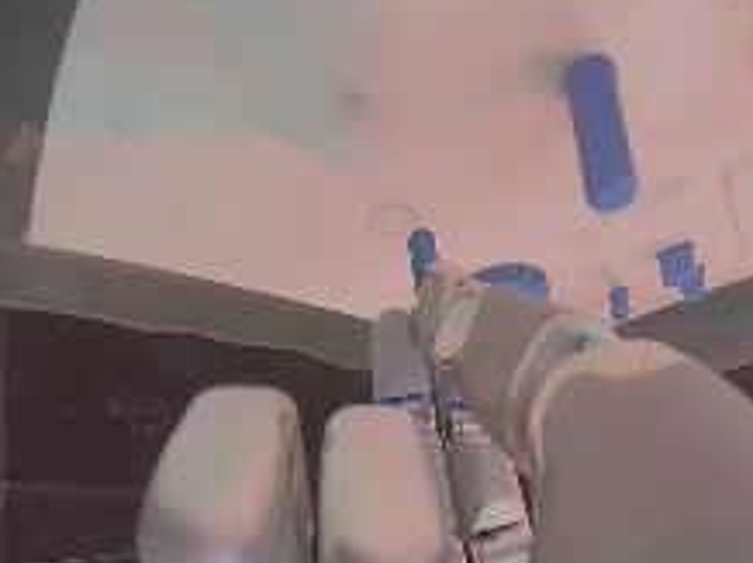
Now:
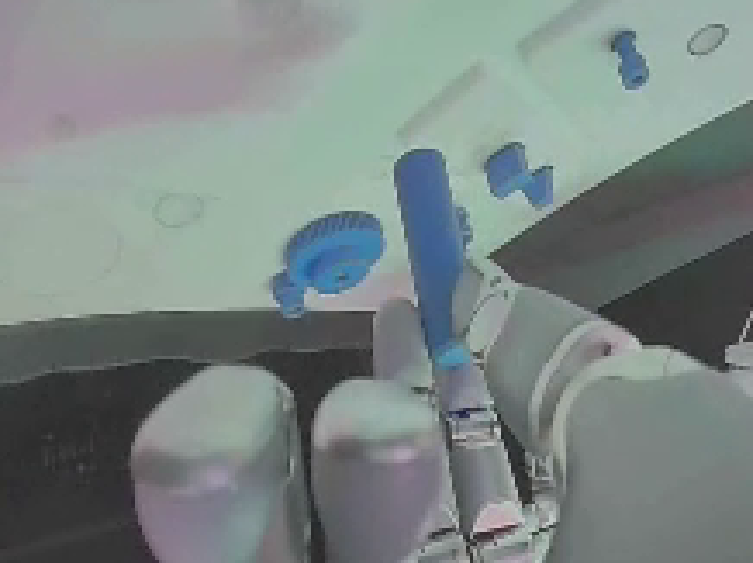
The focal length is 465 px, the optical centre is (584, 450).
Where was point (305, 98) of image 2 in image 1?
[549, 161]
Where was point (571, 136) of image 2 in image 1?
[731, 244]
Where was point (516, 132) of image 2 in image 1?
[693, 234]
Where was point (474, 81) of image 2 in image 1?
[682, 186]
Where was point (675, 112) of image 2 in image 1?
out of view
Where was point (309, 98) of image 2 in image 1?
[553, 162]
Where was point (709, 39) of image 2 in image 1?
out of view
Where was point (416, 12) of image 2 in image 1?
[670, 122]
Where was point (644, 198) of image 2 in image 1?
out of view
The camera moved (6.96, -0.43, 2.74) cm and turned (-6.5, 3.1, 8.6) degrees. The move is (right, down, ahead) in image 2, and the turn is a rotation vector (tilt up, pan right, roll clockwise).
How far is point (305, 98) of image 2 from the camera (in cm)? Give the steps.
In image 1: (549, 161)
Lens distortion: too large to triangulate
Depth ≈ 14.5 cm
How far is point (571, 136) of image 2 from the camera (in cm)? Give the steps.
In image 1: (731, 244)
Lens distortion: too large to triangulate
Depth ≈ 25.4 cm
